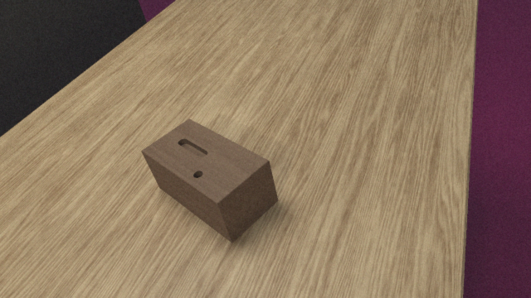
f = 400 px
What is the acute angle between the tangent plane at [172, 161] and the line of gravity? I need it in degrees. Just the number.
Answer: 90
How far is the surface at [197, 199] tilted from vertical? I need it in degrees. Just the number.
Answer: 0
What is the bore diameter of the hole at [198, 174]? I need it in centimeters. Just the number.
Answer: 1
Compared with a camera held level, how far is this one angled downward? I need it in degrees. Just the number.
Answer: 40
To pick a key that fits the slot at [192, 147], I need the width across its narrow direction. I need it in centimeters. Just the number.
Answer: 1
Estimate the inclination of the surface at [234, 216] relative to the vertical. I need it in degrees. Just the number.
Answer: 0
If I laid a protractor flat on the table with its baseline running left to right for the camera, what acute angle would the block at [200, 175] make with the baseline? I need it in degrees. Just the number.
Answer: 44
